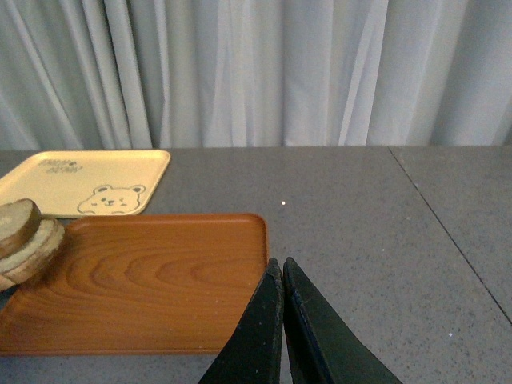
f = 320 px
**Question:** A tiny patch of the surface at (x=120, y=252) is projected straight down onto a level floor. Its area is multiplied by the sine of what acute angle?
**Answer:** approx. 89 deg

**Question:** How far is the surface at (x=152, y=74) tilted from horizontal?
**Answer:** approx. 85 deg

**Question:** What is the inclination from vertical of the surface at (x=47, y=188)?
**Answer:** approx. 89 deg

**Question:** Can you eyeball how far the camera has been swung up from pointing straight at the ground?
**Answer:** approx. 57 deg

